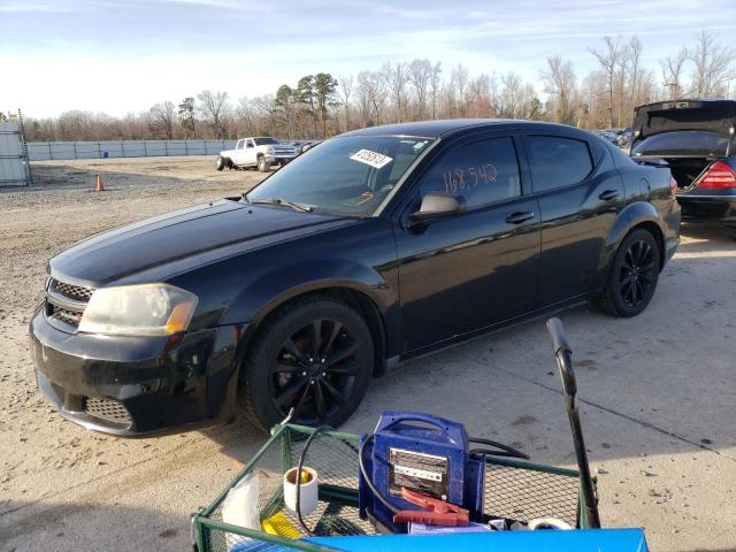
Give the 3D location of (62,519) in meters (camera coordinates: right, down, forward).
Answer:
(-1.32, 1.05, 2.62)

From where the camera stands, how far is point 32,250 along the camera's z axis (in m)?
8.63

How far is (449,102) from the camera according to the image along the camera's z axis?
78.2 metres

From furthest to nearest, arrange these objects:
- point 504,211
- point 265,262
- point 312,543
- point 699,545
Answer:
point 504,211 → point 265,262 → point 699,545 → point 312,543

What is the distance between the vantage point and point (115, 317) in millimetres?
2758

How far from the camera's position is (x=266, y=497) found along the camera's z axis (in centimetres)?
260

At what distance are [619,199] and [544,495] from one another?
10.1 ft

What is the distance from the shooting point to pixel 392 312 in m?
3.40

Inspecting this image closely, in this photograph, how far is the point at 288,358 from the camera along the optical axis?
307 cm

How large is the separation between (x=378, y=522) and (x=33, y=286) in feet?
18.8

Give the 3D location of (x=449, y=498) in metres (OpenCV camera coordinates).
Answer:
(0.26, 0.73, 1.99)

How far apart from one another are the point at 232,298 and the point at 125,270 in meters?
0.56

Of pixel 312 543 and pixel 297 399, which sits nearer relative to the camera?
pixel 312 543

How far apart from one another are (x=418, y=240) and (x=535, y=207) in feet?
3.52

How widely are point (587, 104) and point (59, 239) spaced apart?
74.6 metres

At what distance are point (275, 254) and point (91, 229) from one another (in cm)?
856

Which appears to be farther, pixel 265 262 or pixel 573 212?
pixel 573 212

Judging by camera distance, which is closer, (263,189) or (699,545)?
(699,545)

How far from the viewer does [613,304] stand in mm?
4879

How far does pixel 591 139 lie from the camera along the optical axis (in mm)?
4777

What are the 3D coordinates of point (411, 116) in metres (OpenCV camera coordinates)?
(5.46, -20.16, 77.06)

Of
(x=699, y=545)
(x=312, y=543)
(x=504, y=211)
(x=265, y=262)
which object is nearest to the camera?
(x=312, y=543)

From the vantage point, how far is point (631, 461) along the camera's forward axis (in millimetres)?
2980
